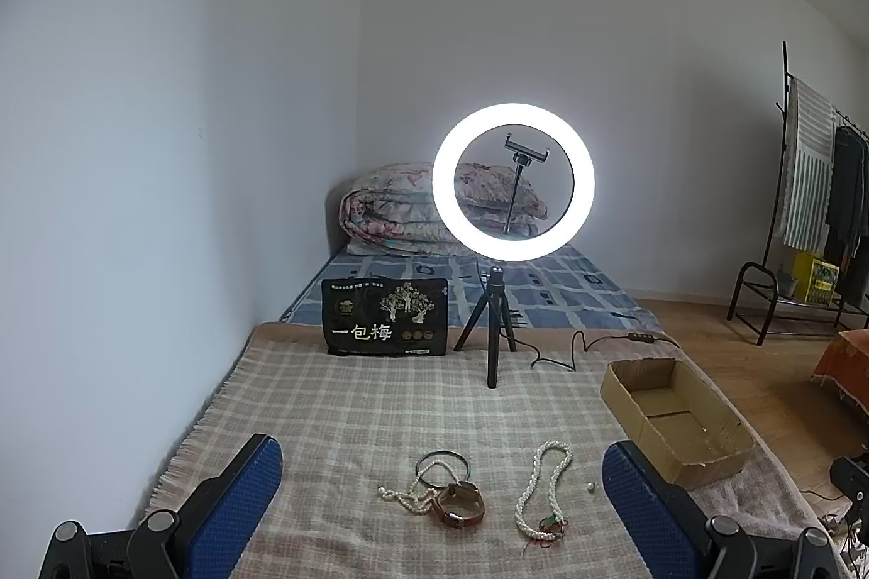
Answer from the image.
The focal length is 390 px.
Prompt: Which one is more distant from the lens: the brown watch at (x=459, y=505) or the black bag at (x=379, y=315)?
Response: The black bag.

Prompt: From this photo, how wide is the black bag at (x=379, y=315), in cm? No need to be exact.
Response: Approx. 15 cm.

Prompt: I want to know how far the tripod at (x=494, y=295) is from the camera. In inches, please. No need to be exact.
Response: Approx. 27 in.

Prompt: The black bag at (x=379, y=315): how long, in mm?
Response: Approx. 237 mm.

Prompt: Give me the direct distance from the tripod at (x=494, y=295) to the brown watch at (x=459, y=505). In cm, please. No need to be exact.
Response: Approx. 37 cm.

